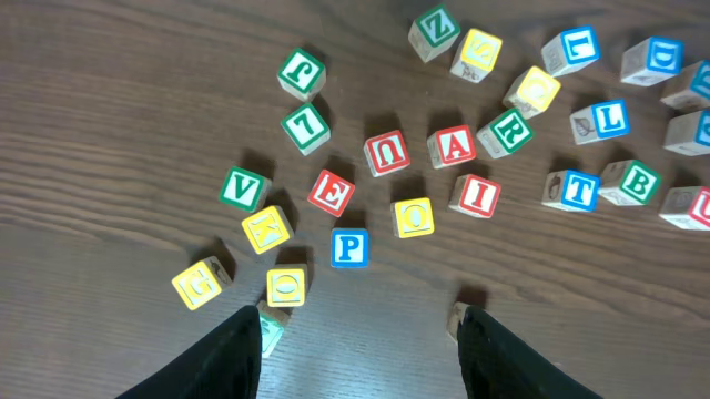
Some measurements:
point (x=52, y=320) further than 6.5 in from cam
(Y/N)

Y.

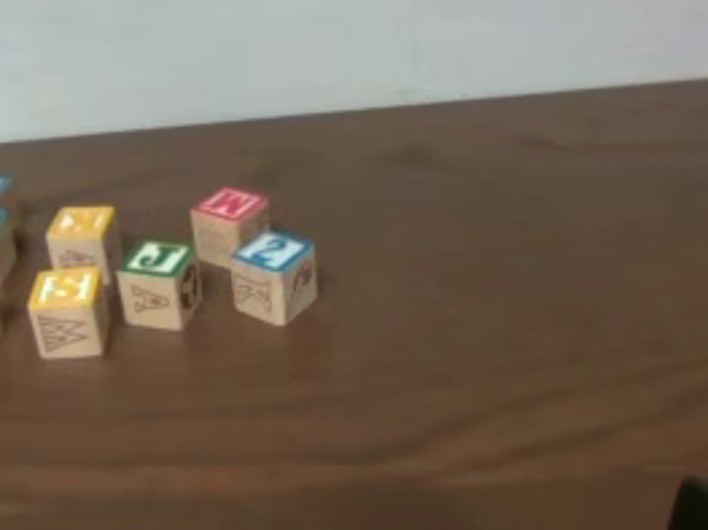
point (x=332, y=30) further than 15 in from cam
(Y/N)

Y.

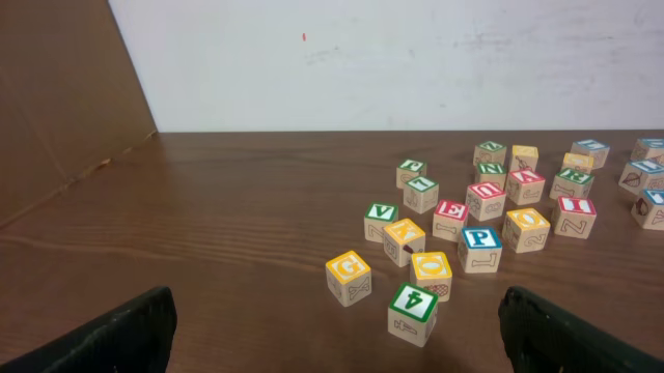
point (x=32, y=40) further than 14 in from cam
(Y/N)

Y.

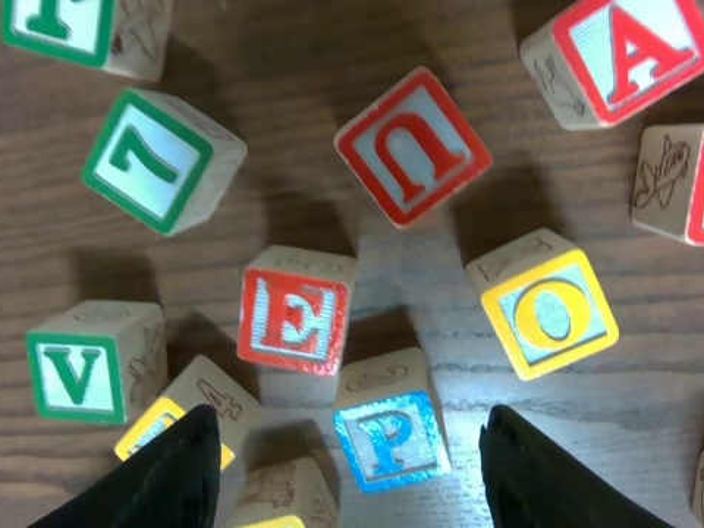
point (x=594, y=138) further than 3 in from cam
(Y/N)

Y.

